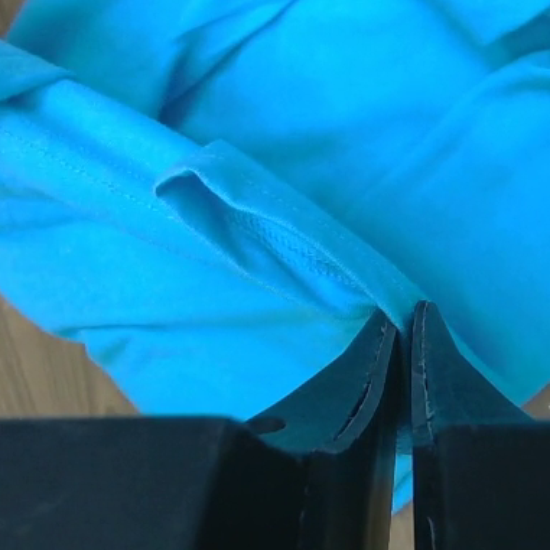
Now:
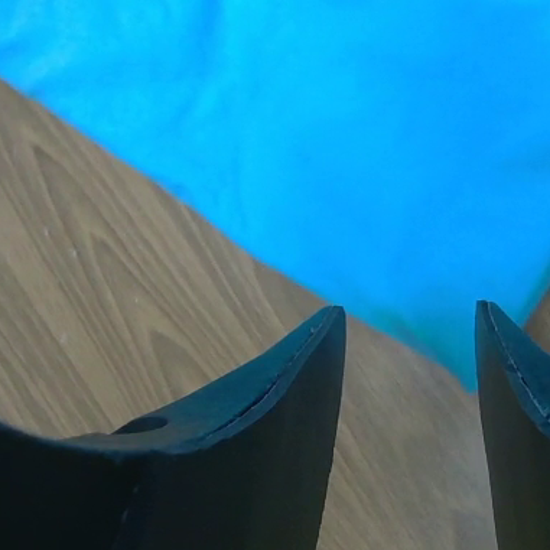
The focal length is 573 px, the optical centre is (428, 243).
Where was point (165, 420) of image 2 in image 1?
on the gripper
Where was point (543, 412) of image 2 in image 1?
on the gripper
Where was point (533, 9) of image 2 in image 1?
[481, 181]
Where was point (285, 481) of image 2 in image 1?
on the gripper
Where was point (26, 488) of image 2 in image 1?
on the gripper
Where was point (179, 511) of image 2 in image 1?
on the gripper
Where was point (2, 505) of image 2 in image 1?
on the gripper
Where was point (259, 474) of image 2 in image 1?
on the gripper
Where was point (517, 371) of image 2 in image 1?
on the gripper
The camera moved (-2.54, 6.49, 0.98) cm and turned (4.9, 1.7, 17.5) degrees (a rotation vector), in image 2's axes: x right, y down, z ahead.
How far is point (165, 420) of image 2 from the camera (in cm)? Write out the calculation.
In image 1: it moves with the camera, so can't triangulate
Depth by eye ≈ 7.5 cm
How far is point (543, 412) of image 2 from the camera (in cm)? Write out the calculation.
In image 1: it moves with the camera, so can't triangulate
Depth by eye ≈ 7.8 cm
